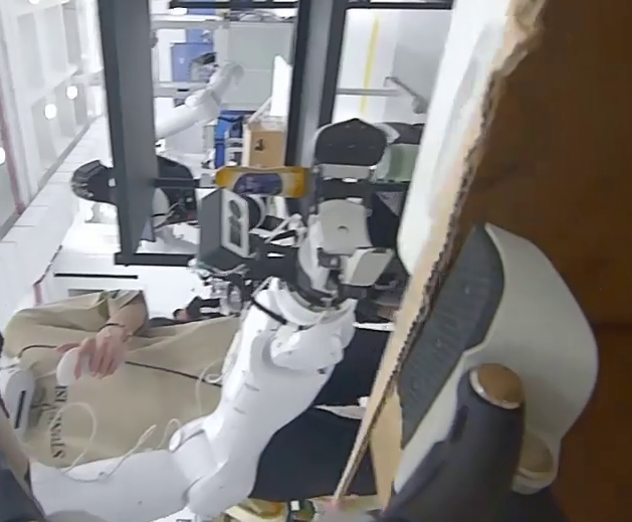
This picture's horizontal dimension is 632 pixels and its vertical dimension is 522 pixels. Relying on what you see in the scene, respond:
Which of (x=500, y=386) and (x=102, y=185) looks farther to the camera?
(x=102, y=185)

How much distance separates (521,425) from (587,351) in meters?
0.019

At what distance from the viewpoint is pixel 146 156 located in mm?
896

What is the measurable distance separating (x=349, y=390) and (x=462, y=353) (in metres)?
1.001

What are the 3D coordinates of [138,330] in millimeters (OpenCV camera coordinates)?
(-412, 178, 1088)

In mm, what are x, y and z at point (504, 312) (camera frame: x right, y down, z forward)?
(29, 9, 85)

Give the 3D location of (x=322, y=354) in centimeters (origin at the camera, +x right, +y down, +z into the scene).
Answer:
(0.1, 10.6, 53.6)

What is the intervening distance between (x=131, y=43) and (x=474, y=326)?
2.640ft

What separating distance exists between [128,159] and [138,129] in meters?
0.092

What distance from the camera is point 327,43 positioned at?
696mm

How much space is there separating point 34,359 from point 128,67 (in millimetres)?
651

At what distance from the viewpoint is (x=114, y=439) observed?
0.913 meters

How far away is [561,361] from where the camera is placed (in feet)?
0.282

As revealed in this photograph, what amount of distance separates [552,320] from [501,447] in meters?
0.024

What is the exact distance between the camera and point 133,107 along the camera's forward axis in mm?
764

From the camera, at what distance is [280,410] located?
622mm

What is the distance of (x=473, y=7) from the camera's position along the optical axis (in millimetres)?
538

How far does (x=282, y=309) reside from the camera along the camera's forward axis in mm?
494

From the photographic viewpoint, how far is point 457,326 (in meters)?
0.094
